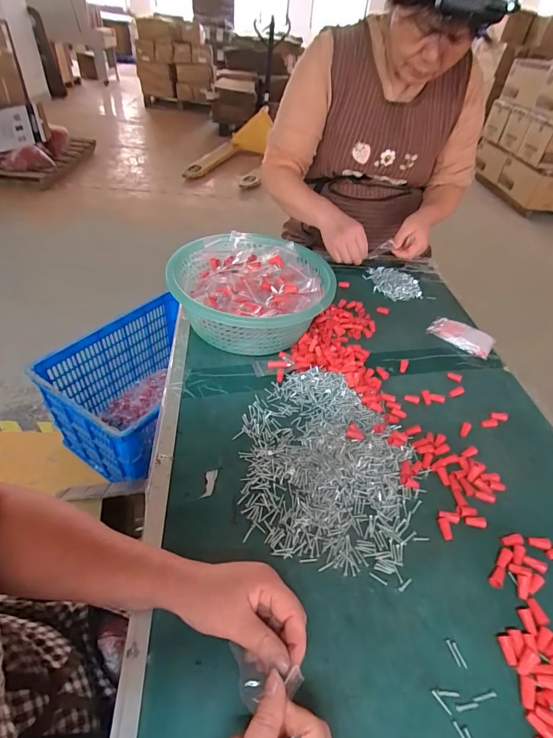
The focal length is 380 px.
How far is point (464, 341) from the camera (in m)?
0.703
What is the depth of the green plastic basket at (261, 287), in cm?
65.4
